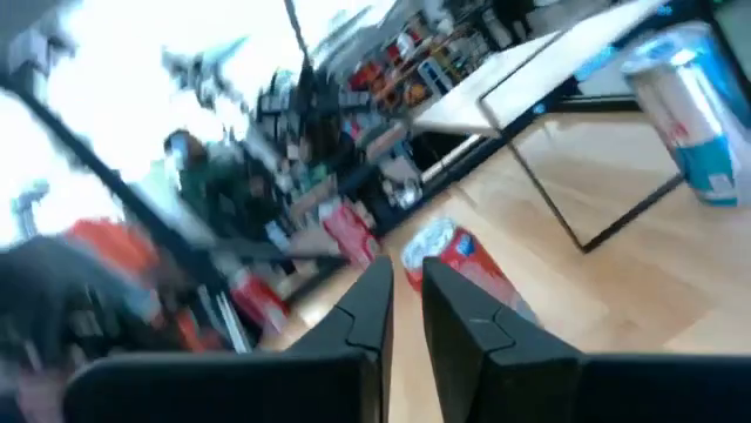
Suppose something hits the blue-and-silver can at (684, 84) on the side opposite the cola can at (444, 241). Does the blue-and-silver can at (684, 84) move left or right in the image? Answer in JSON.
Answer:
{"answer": "left"}
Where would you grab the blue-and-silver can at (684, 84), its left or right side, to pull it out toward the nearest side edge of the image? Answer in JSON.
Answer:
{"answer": "right"}
